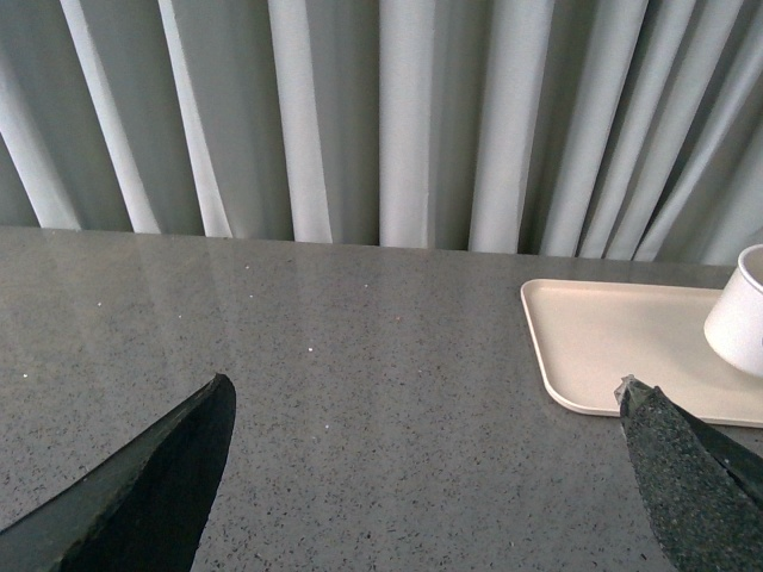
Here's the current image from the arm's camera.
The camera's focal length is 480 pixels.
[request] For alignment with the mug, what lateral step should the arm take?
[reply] 11.7 in right.
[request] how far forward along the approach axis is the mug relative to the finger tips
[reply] 10.3 in.
